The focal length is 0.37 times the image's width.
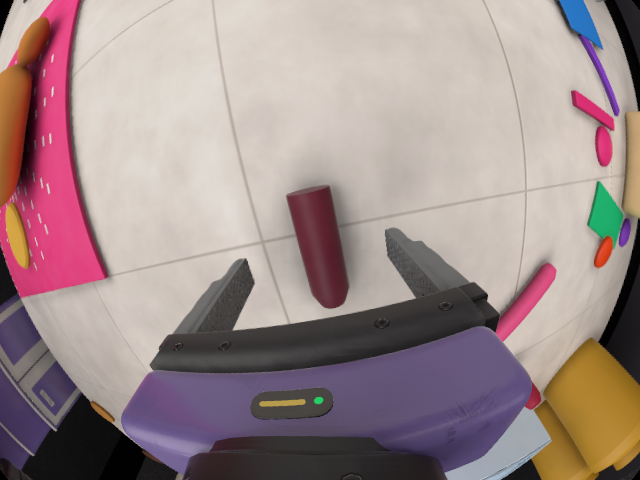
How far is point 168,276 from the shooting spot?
0.762 ft

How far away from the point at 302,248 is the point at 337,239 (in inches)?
1.13

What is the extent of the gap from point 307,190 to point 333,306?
4.04 inches

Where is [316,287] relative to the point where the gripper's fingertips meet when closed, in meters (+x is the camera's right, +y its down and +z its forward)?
(-0.001, 0.026, 0.012)

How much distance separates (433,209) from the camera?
20.8 centimetres

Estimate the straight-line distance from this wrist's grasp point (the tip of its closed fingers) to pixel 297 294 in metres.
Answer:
0.069

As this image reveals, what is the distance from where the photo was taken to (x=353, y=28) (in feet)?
0.501

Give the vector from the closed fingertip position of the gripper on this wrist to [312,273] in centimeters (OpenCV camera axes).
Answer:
(-0.4, 1.3, 0.8)

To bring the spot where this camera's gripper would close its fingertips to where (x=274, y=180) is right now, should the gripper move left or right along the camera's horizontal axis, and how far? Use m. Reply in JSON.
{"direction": "left", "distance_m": 0.037}

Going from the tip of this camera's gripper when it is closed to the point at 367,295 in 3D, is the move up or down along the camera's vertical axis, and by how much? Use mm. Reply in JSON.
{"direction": "down", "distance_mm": 43}

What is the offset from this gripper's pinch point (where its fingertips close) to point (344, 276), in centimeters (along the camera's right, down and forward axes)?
(2.3, 1.7, 1.4)

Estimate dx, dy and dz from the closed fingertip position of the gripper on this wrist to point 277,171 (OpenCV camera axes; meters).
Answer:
(-0.034, -0.073, 0.012)

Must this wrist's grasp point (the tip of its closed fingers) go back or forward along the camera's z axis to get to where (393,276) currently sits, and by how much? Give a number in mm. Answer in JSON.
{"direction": "forward", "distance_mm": 45}

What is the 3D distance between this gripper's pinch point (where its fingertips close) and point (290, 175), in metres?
0.075

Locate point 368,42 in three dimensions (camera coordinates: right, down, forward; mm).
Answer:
(43, -176, 157)

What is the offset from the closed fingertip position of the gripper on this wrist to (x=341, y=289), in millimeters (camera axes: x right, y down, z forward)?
(21, 28, 13)

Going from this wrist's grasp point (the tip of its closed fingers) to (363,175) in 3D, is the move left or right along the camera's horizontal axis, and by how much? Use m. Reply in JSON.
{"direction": "right", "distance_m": 0.040}

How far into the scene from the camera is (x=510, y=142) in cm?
18.2

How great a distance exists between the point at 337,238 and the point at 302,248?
2.9 cm

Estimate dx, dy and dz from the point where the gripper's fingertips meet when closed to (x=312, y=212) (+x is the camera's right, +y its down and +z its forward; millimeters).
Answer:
(-3, -34, -12)
